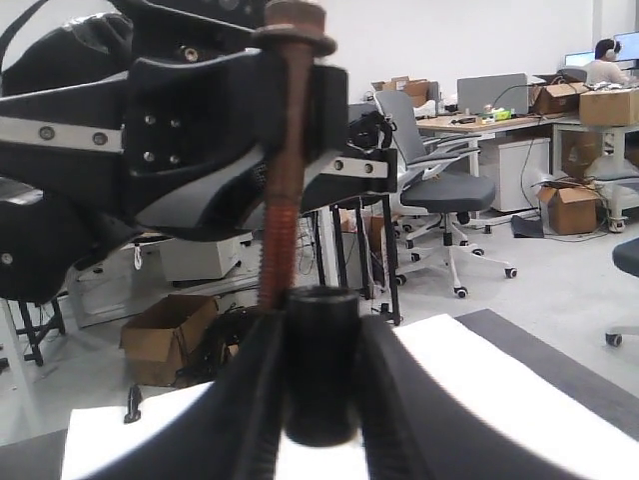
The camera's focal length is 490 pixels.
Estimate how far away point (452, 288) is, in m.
2.613
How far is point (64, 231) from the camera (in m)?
0.258
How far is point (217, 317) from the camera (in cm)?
223.0
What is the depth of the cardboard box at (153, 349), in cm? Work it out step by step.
Real size: about 41.4 cm
Endpoints: (135, 380), (185, 295)
Size in pixels = sqrt((185 - 135)^2 + (380 - 295)^2) = 99 px
Distance from the camera = focal length * real size / size in pixels = 490 * 41.4 / 99 = 204.9 cm
